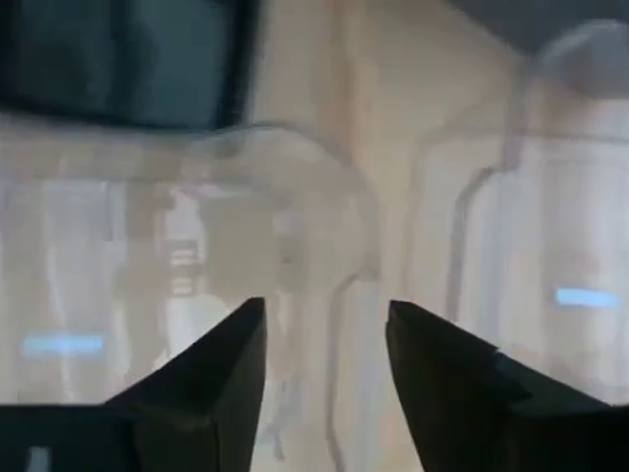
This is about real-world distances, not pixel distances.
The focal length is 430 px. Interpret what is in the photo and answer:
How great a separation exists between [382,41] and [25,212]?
21.1 cm

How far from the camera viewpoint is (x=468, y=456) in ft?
0.22

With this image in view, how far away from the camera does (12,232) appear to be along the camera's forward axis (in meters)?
0.21

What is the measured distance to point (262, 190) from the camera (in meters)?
0.23

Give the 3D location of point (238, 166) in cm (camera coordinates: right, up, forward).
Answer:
(-4.1, 3.7, 23.0)

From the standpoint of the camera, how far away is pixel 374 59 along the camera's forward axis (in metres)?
0.24

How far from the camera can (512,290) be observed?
10.14 inches

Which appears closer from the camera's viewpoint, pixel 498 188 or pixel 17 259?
pixel 17 259

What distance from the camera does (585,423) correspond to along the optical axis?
45mm

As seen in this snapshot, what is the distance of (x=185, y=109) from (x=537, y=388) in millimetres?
209

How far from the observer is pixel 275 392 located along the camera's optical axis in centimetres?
23.4

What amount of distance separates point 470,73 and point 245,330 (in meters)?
0.23

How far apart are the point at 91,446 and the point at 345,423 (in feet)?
0.75

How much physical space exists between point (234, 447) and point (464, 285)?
0.21 meters

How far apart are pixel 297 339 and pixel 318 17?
0.581ft

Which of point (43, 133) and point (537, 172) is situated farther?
point (537, 172)

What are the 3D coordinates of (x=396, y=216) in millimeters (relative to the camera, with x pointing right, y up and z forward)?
(46, 11, 245)

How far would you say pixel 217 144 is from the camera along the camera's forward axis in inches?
8.96

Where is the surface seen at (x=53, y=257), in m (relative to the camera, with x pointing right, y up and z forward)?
(-0.134, -0.011, 0.213)

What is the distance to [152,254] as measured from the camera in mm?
222
